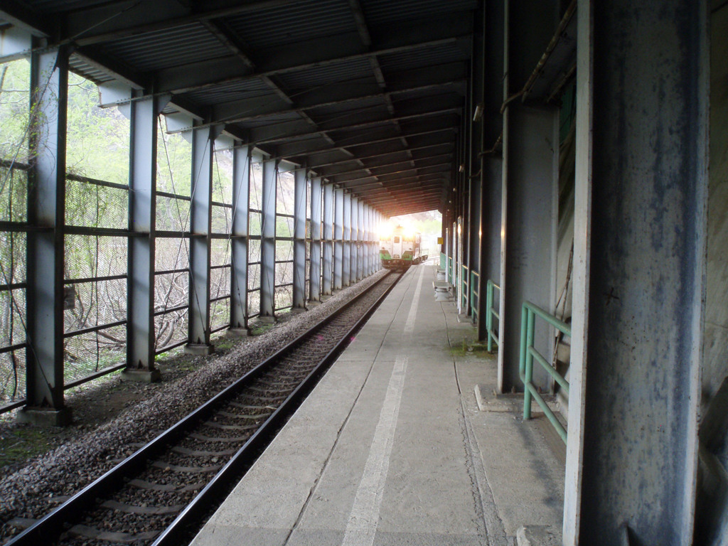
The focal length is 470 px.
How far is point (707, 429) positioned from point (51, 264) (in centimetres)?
668

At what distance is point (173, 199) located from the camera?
945 centimetres

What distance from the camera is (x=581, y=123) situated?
2311mm

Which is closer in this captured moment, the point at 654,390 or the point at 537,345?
the point at 654,390

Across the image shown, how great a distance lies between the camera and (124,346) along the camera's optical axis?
8.34 metres

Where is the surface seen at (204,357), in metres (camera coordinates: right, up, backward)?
(-3.20, -1.70, -9.49)

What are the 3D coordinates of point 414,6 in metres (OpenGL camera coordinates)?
(0.81, 4.30, -7.66)

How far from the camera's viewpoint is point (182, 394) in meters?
6.93

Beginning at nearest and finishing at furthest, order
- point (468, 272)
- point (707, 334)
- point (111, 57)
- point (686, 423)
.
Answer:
1. point (686, 423)
2. point (707, 334)
3. point (111, 57)
4. point (468, 272)

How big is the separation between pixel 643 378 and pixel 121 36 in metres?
6.69

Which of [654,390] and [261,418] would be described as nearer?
[654,390]

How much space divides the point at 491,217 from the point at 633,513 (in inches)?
289

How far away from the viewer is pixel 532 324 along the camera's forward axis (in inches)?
176

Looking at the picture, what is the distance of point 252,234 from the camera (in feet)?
42.4

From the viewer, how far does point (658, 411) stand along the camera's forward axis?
7.19 feet

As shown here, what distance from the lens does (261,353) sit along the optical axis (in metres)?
9.46

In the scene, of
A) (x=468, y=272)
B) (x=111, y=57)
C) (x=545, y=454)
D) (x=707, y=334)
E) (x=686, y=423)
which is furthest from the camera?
(x=468, y=272)

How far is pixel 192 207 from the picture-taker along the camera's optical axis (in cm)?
977

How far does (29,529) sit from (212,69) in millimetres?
6838

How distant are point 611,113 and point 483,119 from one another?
6.42m

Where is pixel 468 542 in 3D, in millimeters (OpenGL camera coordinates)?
(601, -1545, -2713)

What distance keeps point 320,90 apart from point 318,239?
852 centimetres

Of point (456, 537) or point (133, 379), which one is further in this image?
point (133, 379)
